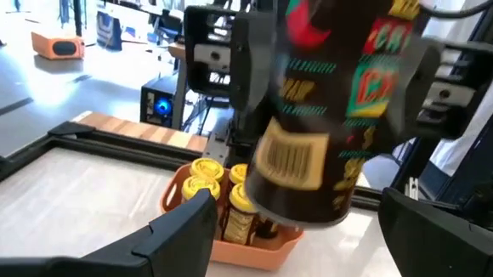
1. Align with the yellow-lidded spice jar at (240, 220): left or right?
[A] left
[B] right
A
2. Could you estimate how far the dark spice jar at (334, 76) is from the fingertips of the gripper?
[A] 0.9 inches
[B] 2.0 inches
[C] 0.5 inches
B
3. how much distance between gripper fingers and the yellow lid at (206, 166)
[A] 35.6 inches
[B] 18.1 inches
[C] 12.9 inches
[D] 25.4 inches
C
